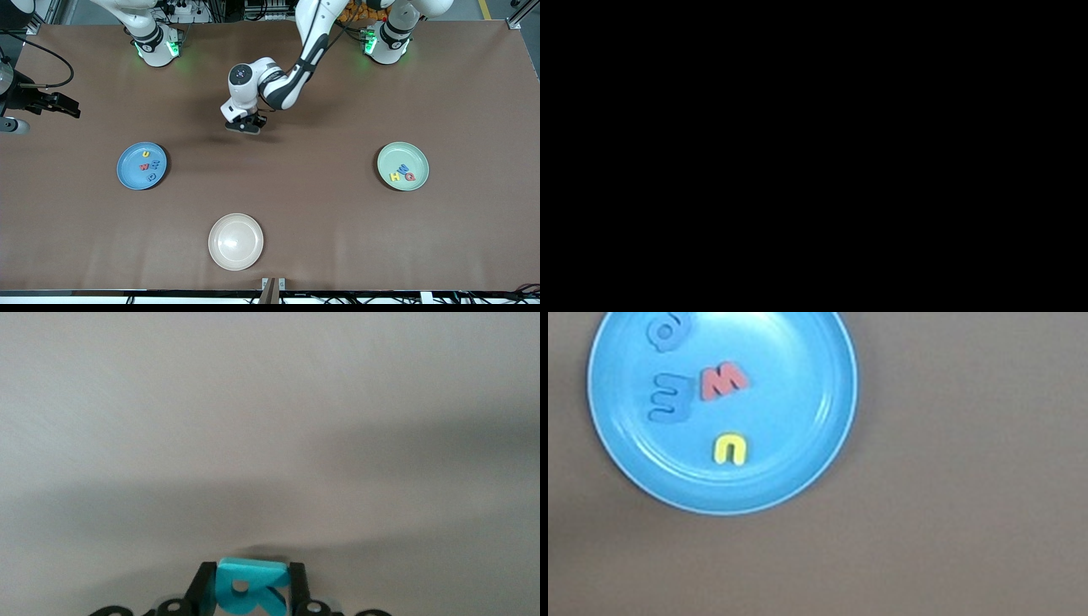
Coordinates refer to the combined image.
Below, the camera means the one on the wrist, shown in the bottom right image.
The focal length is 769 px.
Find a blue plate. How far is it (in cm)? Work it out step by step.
Location: (788, 350)
Edges: (588, 383), (857, 383)
Size in pixels = 857 - 588 = 269 px
Real size ~ 19.8 cm
Depth = focal length * real size / size in pixels = 769 * 19.8 / 269 = 56.6 cm
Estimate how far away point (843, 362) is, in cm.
57.1
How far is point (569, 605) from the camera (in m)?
0.62
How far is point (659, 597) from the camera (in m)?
0.62
